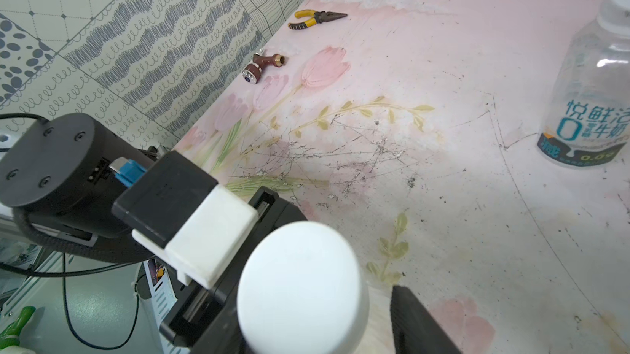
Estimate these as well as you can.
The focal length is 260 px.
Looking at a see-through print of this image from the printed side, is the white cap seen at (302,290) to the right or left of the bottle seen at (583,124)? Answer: Left
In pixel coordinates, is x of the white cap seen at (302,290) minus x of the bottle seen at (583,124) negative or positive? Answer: Negative
